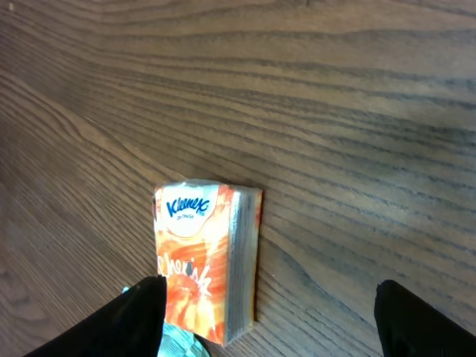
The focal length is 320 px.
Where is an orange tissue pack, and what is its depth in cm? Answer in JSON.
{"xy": [207, 211], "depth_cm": 15.1}
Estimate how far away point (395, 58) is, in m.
0.14
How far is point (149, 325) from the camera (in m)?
0.08
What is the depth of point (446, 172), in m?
0.13
